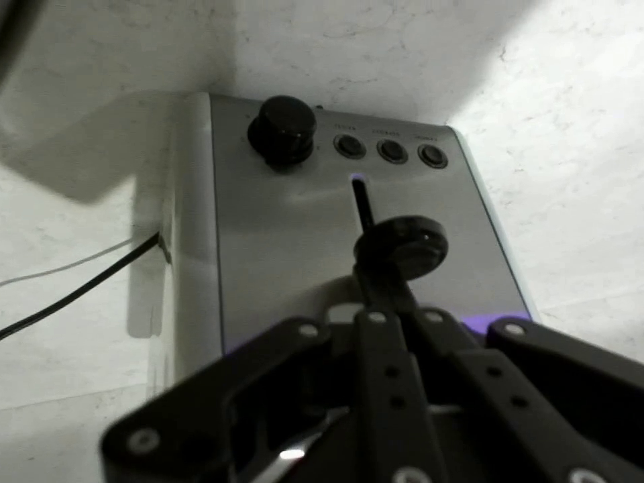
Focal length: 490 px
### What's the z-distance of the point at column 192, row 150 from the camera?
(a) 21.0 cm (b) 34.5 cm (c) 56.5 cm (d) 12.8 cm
a

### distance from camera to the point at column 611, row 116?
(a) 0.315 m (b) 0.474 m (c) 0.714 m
a

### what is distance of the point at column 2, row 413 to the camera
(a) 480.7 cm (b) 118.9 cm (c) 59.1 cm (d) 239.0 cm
c

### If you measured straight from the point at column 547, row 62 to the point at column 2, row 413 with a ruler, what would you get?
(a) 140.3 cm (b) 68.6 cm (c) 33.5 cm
b

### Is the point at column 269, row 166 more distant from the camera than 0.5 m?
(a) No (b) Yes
a

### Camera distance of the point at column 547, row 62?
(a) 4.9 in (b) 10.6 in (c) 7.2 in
b

